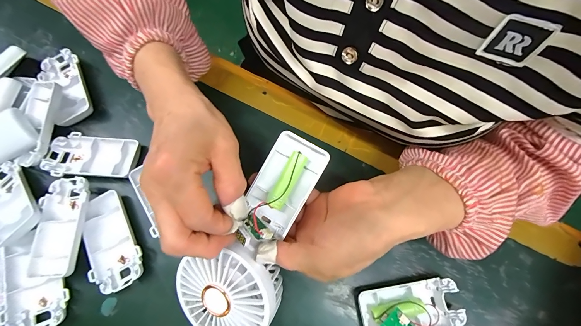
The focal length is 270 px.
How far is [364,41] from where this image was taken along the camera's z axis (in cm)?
19.2

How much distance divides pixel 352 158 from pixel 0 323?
1.199 feet

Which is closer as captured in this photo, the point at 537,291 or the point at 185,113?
the point at 185,113

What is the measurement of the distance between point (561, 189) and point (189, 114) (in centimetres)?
29.9

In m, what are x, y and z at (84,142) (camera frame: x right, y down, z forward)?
(-0.233, -0.023, 0.301)

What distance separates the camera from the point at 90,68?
1.102 feet

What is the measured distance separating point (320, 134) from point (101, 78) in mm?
282

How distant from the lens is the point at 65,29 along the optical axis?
13.80 inches

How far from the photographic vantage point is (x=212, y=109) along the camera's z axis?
0.633ft

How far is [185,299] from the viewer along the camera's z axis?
228mm

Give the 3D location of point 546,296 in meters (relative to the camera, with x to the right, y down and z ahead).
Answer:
(0.256, 0.134, 0.267)

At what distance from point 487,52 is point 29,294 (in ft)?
1.375

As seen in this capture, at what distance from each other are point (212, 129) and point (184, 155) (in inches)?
1.14

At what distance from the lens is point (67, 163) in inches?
11.53

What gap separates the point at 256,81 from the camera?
0.327 meters

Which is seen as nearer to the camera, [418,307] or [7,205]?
[418,307]

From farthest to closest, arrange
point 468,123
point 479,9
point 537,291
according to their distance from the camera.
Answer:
point 537,291 > point 468,123 > point 479,9

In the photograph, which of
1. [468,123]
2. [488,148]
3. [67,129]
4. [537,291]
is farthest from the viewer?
[67,129]

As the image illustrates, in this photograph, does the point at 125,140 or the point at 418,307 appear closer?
the point at 418,307

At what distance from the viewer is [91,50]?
34.3 cm

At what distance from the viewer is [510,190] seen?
0.200 meters

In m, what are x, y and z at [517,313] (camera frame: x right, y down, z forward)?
(0.222, 0.147, 0.260)

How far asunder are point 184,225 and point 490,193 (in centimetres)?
22.1
